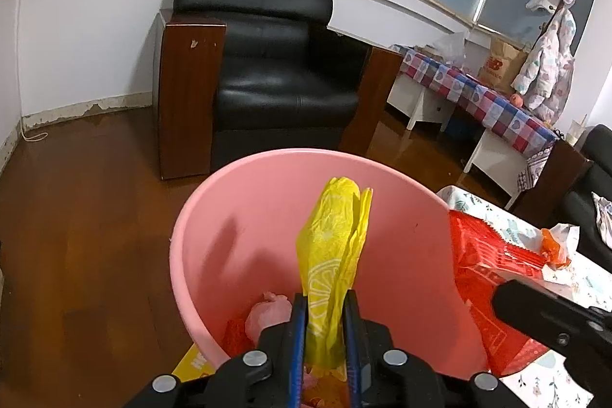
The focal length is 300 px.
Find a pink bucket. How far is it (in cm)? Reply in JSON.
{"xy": [232, 247], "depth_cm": 24.7}
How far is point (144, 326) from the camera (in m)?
0.57
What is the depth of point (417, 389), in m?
0.06
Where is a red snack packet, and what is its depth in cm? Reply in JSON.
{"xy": [483, 256], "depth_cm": 14.3}
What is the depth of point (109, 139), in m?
1.02
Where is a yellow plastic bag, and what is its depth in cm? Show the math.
Location: (329, 243)
Edges: (300, 270), (353, 280)
Size in pixels = √((353 - 300)² + (280 - 270)²) = 54 px
Physical size ≈ 2.3 cm
Depth = focal length · physical size / size in pixels = 300 · 2.3 / 54 = 12.8 cm
